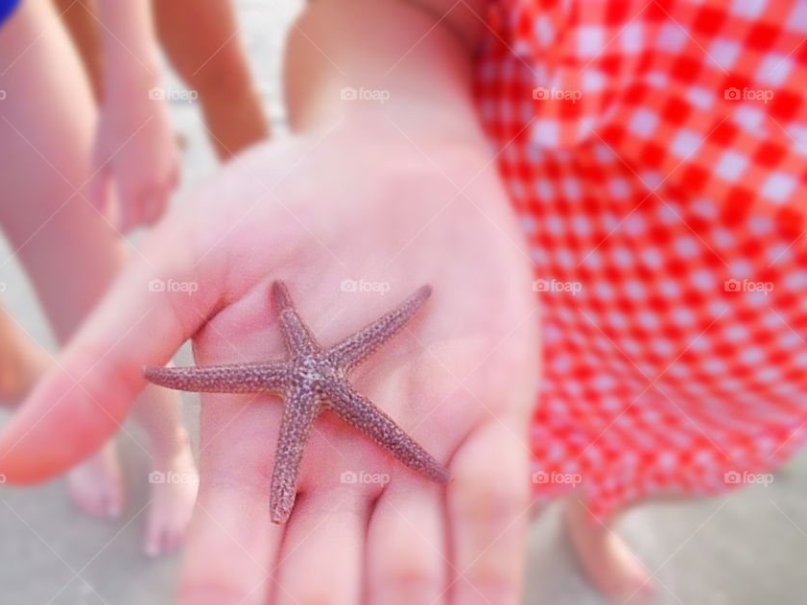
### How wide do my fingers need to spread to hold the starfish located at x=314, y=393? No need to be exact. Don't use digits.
eighty millimetres

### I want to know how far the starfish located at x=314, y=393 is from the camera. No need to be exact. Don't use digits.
one hundred ninety-one millimetres

